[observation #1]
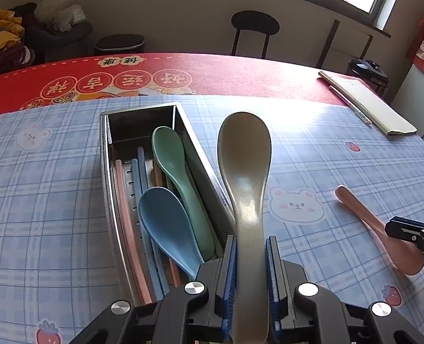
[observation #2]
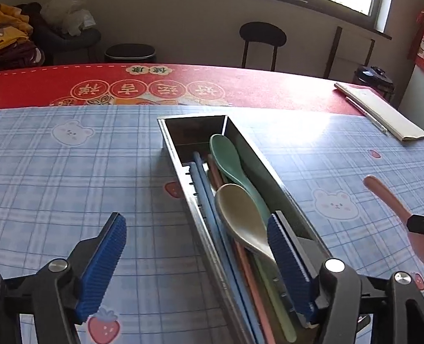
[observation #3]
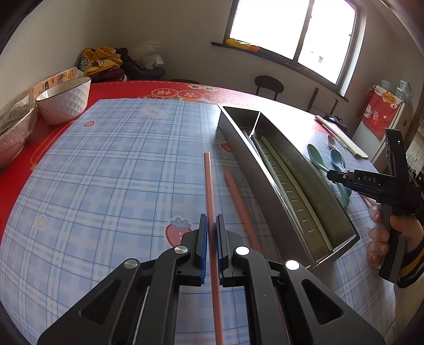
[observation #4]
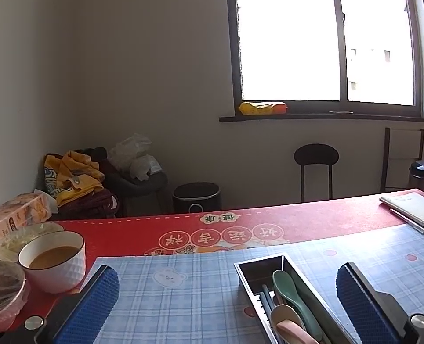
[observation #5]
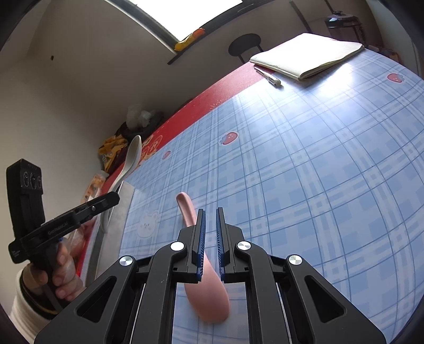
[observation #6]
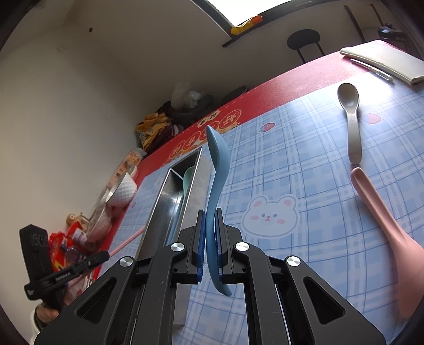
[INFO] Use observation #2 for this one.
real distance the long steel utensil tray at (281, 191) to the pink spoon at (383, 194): 13cm.
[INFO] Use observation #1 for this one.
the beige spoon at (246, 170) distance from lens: 15cm.
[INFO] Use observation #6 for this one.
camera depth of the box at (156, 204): 27cm.
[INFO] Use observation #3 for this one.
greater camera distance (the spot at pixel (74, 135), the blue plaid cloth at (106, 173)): The spot at pixel (74, 135).
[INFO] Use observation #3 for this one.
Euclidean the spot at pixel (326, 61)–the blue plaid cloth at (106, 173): 202cm.
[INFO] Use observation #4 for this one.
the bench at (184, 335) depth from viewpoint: 34cm.
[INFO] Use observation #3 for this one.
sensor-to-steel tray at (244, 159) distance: 21cm.
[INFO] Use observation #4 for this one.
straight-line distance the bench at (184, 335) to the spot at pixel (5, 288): 31cm.
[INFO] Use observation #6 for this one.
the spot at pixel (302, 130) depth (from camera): 20cm.
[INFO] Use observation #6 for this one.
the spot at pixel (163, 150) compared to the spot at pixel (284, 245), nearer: The spot at pixel (284, 245).
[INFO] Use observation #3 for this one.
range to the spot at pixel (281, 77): 110cm.
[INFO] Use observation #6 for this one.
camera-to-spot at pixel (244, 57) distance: 90cm.
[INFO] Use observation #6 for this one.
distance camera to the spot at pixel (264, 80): 99cm.
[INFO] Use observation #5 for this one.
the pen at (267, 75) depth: 25cm.
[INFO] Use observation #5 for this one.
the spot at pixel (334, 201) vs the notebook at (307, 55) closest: The spot at pixel (334, 201).
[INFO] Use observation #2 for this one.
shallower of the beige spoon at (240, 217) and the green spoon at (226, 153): The beige spoon.
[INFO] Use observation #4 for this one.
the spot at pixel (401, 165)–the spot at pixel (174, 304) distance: 174cm.
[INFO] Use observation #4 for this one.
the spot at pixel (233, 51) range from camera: 136cm.
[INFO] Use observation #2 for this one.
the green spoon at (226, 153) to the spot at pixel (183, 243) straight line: 12cm.
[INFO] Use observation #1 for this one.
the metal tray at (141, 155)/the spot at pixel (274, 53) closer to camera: The metal tray at (141, 155).
